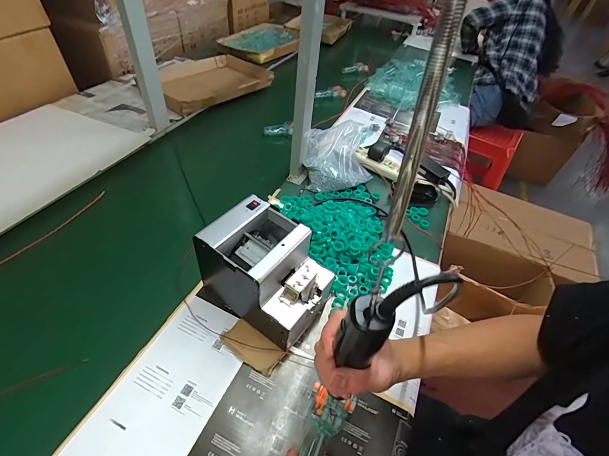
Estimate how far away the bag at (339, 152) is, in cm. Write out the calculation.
Opposite edges: (306, 132), (373, 132)
True span ≈ 17.0 cm
Apparent span = 373 − 306 = 67 px
Focal length ≈ 320 px
Depth = focal length × true span ÷ apparent span = 320 × 17.0 ÷ 67 = 81.2 cm
